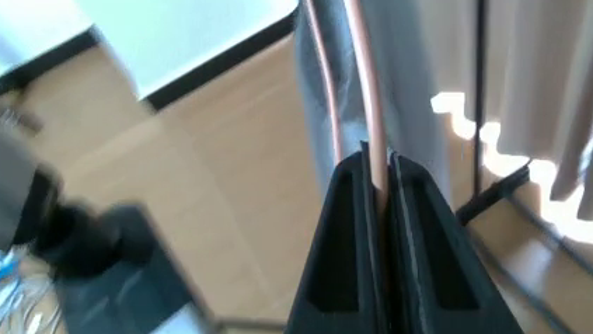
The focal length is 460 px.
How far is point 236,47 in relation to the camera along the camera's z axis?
6.472 ft

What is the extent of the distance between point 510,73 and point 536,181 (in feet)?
1.07

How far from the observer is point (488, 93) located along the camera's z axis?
115.8cm

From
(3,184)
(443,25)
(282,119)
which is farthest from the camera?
(282,119)

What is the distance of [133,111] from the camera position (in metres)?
1.99

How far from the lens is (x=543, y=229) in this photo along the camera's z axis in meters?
1.07

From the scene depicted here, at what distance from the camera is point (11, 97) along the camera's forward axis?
2362mm

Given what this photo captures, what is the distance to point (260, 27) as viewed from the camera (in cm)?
200.6

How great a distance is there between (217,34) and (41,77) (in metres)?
1.06

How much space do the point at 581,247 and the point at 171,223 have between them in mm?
1220

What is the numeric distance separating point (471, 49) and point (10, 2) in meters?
2.00

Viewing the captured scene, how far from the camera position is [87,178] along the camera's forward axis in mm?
1839

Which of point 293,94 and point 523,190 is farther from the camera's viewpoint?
point 293,94

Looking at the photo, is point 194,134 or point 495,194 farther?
point 194,134

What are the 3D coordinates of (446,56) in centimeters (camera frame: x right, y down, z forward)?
(40.8, -29.8, 121.1)

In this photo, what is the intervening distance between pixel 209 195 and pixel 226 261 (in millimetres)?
275

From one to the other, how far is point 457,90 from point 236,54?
1.04 m

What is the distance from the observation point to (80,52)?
241.0cm

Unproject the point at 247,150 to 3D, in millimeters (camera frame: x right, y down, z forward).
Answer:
(-167, -55, 1643)

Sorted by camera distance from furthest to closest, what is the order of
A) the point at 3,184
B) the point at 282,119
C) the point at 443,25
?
the point at 282,119
the point at 443,25
the point at 3,184

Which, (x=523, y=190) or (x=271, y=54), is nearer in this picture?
(x=523, y=190)

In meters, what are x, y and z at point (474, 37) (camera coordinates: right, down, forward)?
(0.416, -0.303, 1.036)

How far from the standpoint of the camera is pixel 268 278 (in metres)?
1.30
